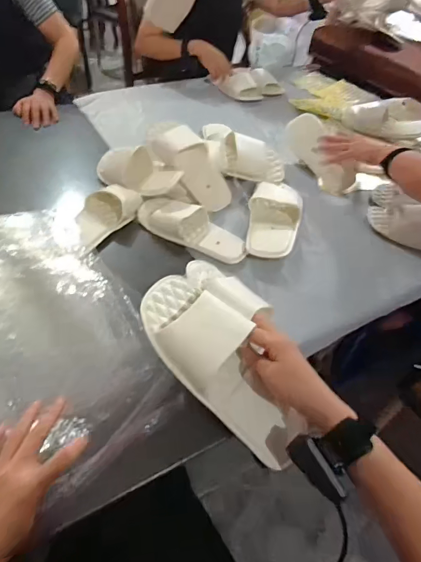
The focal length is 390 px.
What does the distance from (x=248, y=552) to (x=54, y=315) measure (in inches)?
30.16

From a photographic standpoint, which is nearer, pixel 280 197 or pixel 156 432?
pixel 156 432

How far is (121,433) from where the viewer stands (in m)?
0.52

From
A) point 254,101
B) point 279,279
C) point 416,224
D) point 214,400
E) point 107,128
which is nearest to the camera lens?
point 214,400

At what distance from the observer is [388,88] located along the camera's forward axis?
122.1 cm

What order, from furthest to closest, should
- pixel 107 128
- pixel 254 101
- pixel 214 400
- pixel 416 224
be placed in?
pixel 254 101
pixel 107 128
pixel 416 224
pixel 214 400

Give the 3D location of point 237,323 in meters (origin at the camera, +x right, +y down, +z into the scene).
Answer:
(0.034, 0.053, 0.534)

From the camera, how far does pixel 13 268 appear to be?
63.3 cm

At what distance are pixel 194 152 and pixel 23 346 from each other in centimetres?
48.0

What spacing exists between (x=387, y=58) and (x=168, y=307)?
3.796 ft

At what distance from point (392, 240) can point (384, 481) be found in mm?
487

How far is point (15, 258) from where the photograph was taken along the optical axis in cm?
64.1

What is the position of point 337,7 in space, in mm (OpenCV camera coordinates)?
(540, -1160, 1558)

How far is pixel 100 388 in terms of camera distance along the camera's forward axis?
548 mm

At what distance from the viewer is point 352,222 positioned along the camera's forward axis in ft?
2.64

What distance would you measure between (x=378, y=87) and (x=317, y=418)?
1.20 m

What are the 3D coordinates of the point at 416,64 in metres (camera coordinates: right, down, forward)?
(0.618, -0.651, 1.135)

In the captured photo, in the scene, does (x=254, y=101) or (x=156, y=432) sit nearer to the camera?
(x=156, y=432)

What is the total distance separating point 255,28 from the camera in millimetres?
1549

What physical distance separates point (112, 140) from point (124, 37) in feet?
2.69

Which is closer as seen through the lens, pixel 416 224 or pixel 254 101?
pixel 416 224

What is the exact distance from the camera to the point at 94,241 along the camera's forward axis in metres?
0.70

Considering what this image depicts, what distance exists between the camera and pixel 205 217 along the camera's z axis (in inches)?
30.49
